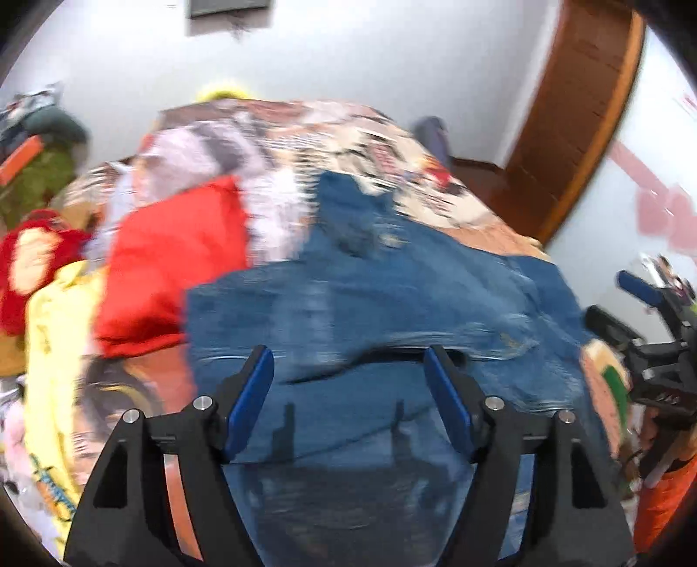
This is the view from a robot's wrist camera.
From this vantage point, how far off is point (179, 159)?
40.8 centimetres
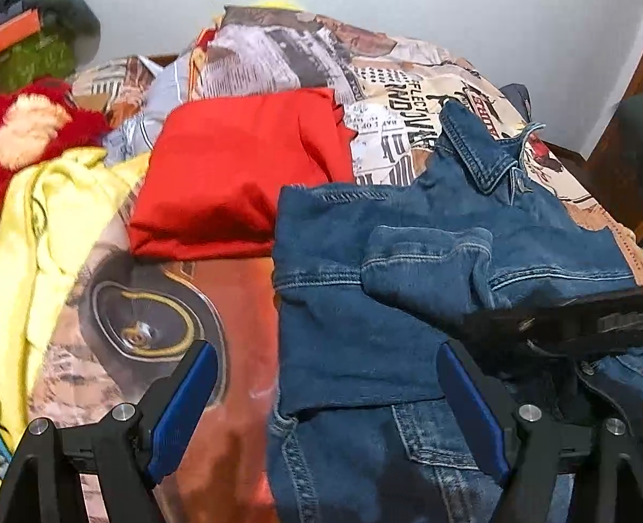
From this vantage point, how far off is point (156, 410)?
7.2 centimetres
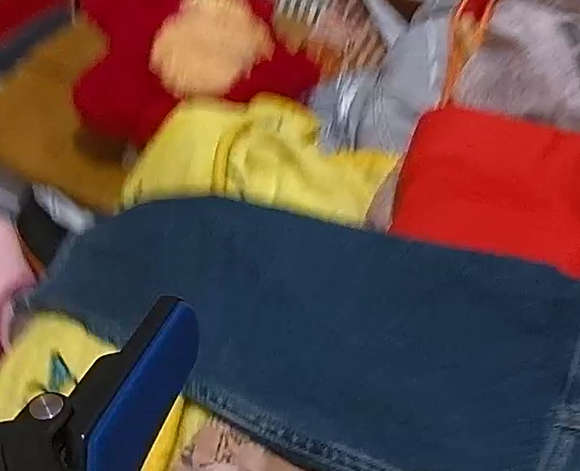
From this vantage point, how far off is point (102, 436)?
7.5 centimetres
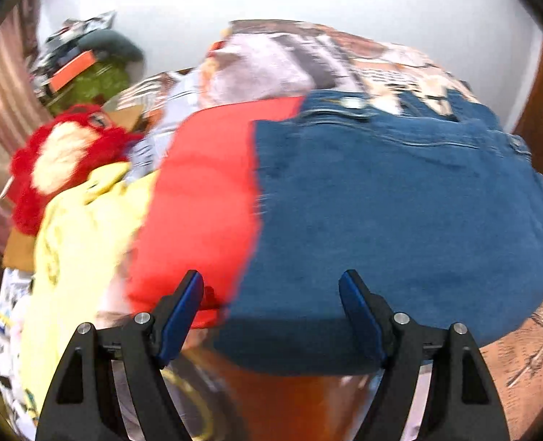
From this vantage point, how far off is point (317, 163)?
15.2 centimetres
